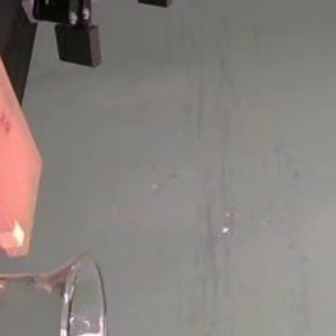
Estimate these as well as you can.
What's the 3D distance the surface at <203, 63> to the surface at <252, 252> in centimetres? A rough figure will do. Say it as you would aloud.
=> Thirty-six centimetres.
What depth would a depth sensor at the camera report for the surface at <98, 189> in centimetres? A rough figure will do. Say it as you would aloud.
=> Ninety-one centimetres.
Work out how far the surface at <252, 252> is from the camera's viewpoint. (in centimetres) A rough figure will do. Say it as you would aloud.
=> Eighty-three centimetres.
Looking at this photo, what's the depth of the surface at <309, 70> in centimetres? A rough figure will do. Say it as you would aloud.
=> One hundred one centimetres.
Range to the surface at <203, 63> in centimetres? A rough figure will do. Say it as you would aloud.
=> One hundred three centimetres.
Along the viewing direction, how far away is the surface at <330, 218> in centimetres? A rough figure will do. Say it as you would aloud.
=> Eighty-six centimetres.
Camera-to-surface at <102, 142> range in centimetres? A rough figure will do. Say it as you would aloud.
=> Ninety-six centimetres.
